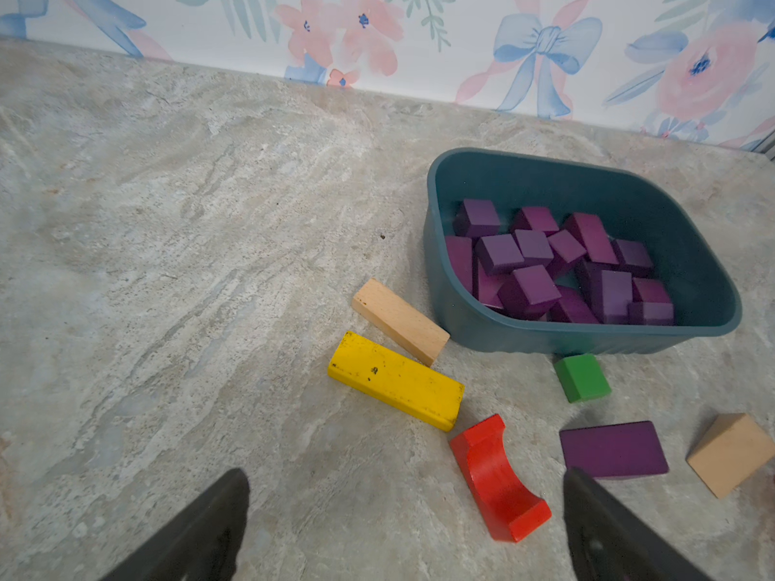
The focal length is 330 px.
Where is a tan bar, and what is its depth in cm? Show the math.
Location: (399, 322)
Edges: (359, 289), (440, 351)
Apparent size = √((440 − 359)² + (351 − 289)²) = 102 px
True size ≈ 7.3 cm
Distance = focal length × true size / apparent size = 330 × 7.3 / 102 = 23.6 cm
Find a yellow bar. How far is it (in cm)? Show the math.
Location: (395, 379)
Edges: (335, 351), (458, 409)
Apparent size = √((458 − 335)² + (409 − 351)²) = 136 px
True size ≈ 8.9 cm
Distance = focal length × true size / apparent size = 330 × 8.9 / 136 = 21.6 cm
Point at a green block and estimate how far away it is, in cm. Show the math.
Location: (582, 376)
Edges: (562, 386), (601, 368)
Apparent size = √((601 − 562)² + (386 − 368)²) = 43 px
True size ≈ 3.3 cm
Distance = focal length × true size / apparent size = 330 × 3.3 / 43 = 25.3 cm
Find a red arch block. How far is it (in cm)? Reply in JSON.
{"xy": [497, 478], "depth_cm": 20.0}
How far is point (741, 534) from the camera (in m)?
0.225
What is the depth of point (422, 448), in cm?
21.2
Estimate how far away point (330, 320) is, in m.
0.244
